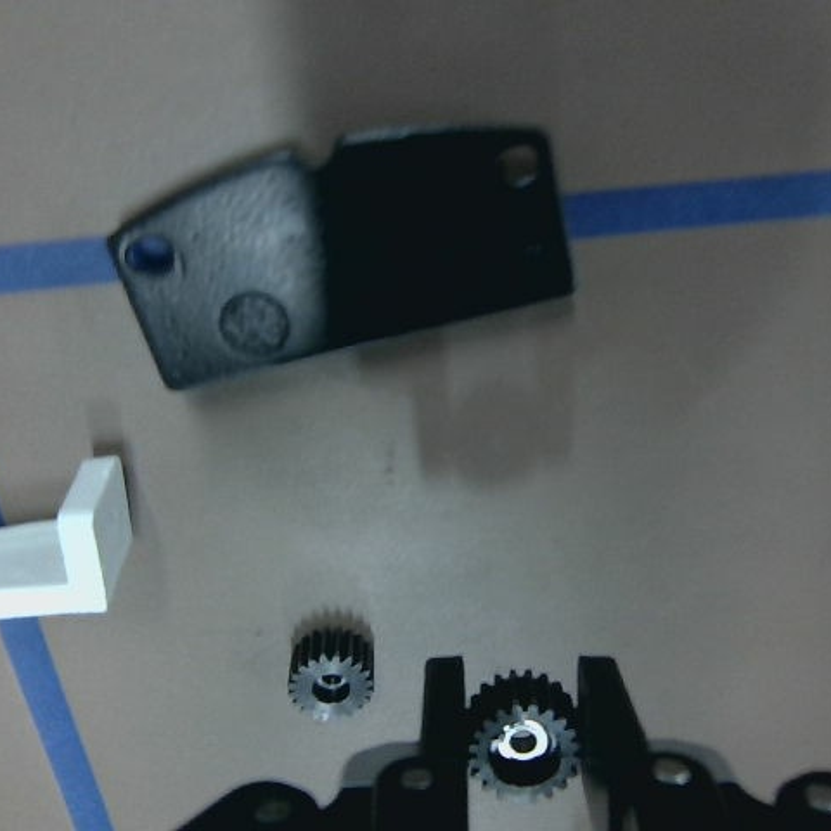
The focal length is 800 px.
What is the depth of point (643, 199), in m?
0.163
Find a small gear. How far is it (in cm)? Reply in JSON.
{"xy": [521, 750], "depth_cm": 15.6}
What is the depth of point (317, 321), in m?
0.164
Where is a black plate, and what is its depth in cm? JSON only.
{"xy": [348, 253], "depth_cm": 15.7}
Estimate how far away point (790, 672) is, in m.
0.220
